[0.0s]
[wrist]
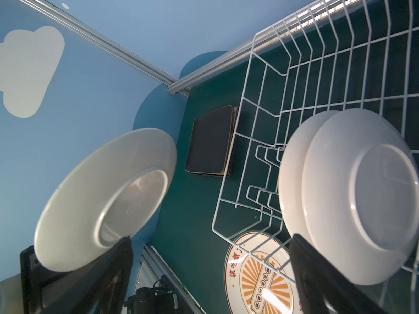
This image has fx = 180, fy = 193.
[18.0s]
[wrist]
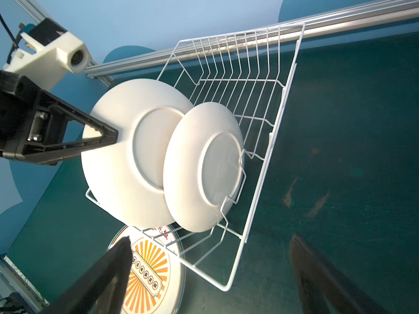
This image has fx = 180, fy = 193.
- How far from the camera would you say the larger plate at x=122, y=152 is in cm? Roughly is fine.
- 21 centimetres.
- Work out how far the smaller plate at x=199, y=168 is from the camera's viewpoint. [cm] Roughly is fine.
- 22 centimetres.
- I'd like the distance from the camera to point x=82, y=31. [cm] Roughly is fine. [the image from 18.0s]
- 63 centimetres.
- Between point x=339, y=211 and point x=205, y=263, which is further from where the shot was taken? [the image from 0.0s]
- Point x=205, y=263.
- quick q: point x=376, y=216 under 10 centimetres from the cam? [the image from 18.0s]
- No.
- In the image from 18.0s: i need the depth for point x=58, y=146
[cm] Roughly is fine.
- 17 centimetres.
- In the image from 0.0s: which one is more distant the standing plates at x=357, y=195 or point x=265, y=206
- Point x=265, y=206.
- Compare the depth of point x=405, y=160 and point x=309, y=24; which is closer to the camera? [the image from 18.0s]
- Point x=405, y=160.
